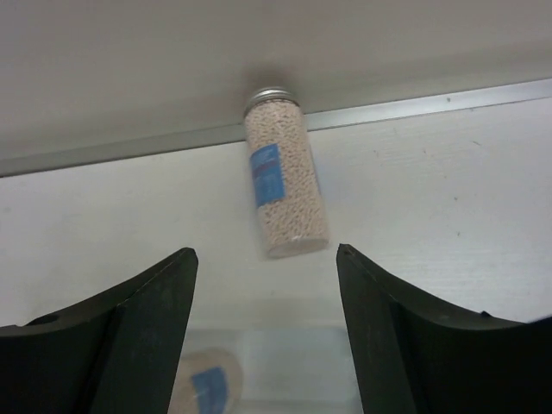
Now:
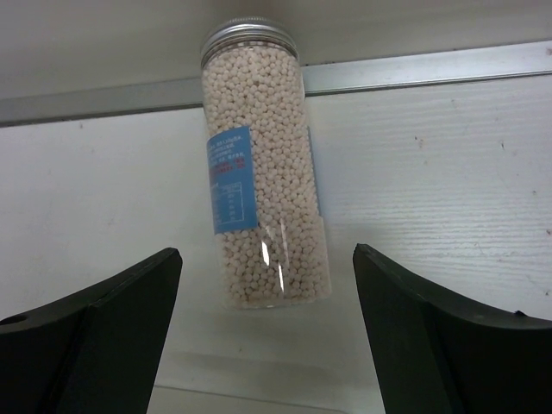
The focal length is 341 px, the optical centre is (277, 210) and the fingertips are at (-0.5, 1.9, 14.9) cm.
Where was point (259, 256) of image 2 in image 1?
[286, 214]
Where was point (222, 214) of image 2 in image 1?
[263, 192]
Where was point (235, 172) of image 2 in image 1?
[270, 169]
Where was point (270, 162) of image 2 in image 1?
[289, 163]
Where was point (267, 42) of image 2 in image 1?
[283, 99]
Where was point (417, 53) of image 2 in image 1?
[373, 104]
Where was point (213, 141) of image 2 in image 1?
[256, 154]
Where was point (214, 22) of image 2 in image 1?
[251, 90]
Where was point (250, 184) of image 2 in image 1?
[279, 174]
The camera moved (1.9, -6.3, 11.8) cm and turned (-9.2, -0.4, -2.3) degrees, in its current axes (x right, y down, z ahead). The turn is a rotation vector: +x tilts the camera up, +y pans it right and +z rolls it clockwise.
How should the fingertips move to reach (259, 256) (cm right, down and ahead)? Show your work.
Same point in image 1: (286, 214)
Lens distortion: small
With the camera's turn undone = (286, 214) rotated by (9.2, 0.4, 2.3) degrees = (289, 159)
Parallax in y = 159 − 256 = -97 px
Pixels from centre = 159 − 210 = -51 px
Depth = (focal length × move down − pixels from centre × move ahead) ÷ parallax = (341 × (-6.3) − (-51) × 11.8) ÷ (-97) = (-2148.3 − (-601.8)) ÷ (-97) = -1546.5 ÷ (-97) = 15.9 cm
Right of the camera = (x − centre x) × depth ÷ focal length = (259 − 277) × 15.9 ÷ 341 = -0.8 cm
Down from the camera = (y − centre y) × depth ÷ focal length = (256 − 210) × 15.9 ÷ 341 = 2.1 cm
From the fingertips = (right, down, depth) − fingertips = (-0.8, 2.1, 15.9) − (-0.5, 1.9, 14.9) = (-0.3, 0.2, 1.0) cm
Between the fingers? maybe
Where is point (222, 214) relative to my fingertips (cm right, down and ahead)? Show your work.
Same point in image 1: (263, 192)
Lens distortion: small
With the camera's turn undone = (263, 192) rotated by (9.2, 0.4, 2.3) degrees = (267, 136)
Parallax in y = 136 − 214 = -78 px
Pixels from centre = 136 − 210 = -74 px
Depth = (focal length × move down − pixels from centre × move ahead) ÷ parallax = (341 × (-6.3) − (-74) × 11.8) ÷ (-78) = (-2148.3 − (-873.2)) ÷ (-78) = -1275.1 ÷ (-78) = 16.3 cm
Right of the camera = (x − centre x) × depth ÷ focal length = (222 − 277) × 16.3 ÷ 341 = -2.6 cm
Down from the camera = (y − centre y) × depth ÷ focal length = (214 − 210) × 16.3 ÷ 341 = 0.2 cm
From the fingertips = (right, down, depth) − fingertips = (-2.6, 0.2, 16.3) − (-0.5, 1.9, 14.9) = (-2.1, -1.7, 1.4) cm
Between the fingers? no
